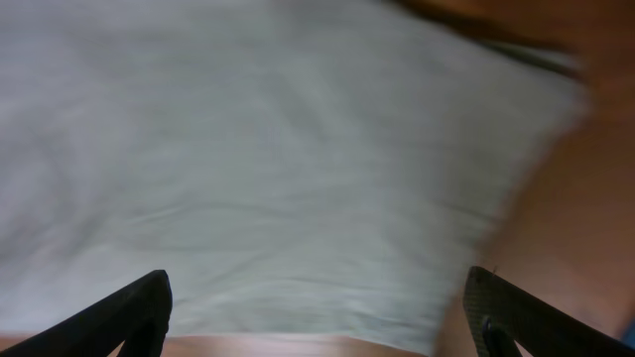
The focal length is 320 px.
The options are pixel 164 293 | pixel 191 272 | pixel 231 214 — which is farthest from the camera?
pixel 191 272

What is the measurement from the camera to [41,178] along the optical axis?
22.0 centimetres

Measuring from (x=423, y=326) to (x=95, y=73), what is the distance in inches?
13.05

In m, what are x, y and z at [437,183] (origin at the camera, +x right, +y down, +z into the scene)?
(0.088, 0.005, 0.230)

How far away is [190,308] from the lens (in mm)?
286

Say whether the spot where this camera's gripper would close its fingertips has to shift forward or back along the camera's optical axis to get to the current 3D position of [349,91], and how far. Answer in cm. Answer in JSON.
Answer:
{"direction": "forward", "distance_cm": 10.2}

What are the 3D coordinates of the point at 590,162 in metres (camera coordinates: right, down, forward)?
(0.195, -0.011, 0.225)

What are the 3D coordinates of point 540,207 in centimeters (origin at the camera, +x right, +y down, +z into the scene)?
(17.2, 2.3, 24.3)

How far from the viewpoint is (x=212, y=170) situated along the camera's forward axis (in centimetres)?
22.0

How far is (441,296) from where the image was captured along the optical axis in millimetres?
286

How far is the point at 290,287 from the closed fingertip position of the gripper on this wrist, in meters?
0.19

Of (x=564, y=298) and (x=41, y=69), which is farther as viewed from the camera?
(x=564, y=298)

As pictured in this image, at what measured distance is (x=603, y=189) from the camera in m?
0.24

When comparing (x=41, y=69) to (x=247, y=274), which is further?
(x=247, y=274)

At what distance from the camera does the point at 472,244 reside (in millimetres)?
258

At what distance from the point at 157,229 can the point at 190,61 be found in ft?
0.43

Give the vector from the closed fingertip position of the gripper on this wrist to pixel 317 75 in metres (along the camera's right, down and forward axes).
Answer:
(0.002, -0.095, 0.097)

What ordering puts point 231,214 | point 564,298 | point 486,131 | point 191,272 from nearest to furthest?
point 486,131 < point 231,214 < point 191,272 < point 564,298

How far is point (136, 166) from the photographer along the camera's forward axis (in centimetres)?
21.7

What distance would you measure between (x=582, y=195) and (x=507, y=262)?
7.6cm

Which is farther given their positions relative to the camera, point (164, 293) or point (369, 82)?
point (369, 82)

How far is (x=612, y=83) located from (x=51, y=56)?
13.23 inches

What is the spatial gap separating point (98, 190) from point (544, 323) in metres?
0.26

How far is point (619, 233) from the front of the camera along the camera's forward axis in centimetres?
25.7

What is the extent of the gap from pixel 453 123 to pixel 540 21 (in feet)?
0.23

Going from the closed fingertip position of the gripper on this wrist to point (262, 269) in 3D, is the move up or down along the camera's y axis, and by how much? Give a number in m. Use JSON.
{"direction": "down", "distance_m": 0.041}

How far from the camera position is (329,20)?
0.582 ft
